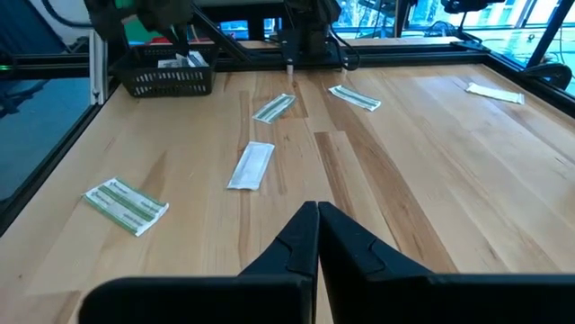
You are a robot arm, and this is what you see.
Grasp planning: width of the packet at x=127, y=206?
1.5 inches.
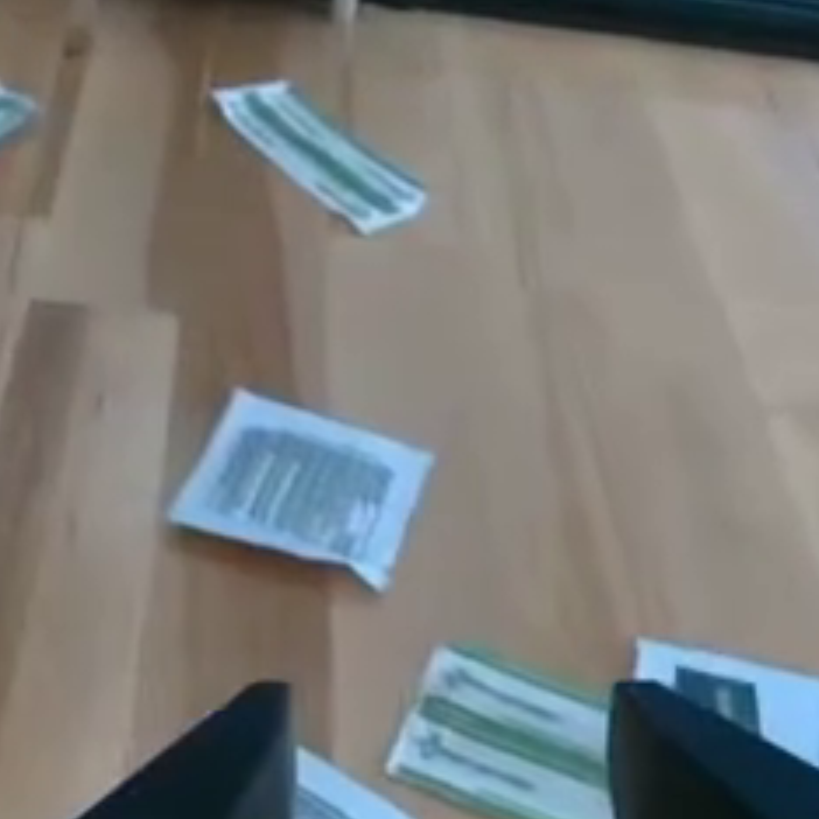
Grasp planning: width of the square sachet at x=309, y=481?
2.2 inches.
